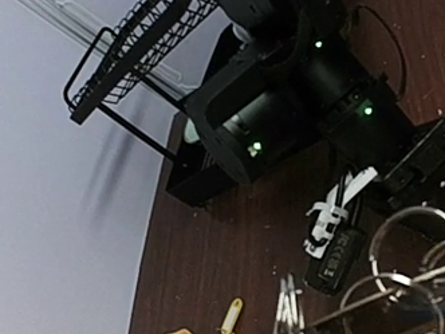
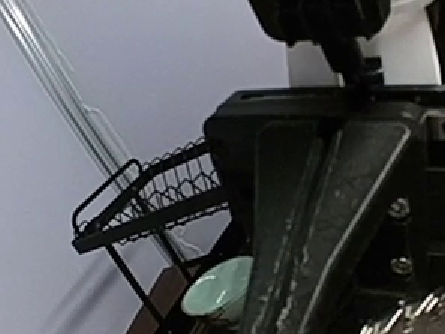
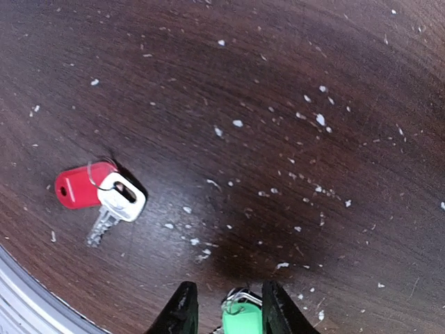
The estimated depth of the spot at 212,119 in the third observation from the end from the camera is 27.8 cm.
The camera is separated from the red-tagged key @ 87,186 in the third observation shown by 11.3 cm.
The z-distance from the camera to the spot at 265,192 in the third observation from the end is 58.7 cm.
